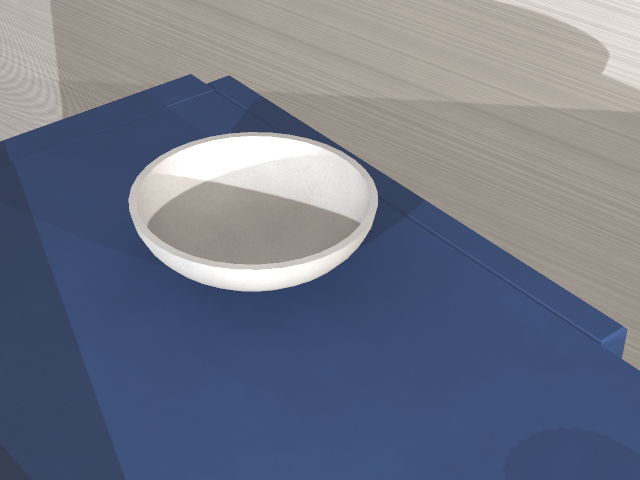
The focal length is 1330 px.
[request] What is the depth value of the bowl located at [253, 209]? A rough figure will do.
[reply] ~51 centimeters
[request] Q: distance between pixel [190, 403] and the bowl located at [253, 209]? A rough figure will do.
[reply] ~11 centimeters
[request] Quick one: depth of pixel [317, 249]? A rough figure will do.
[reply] ~49 centimeters
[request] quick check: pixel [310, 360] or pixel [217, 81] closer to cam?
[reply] Pixel [310, 360]
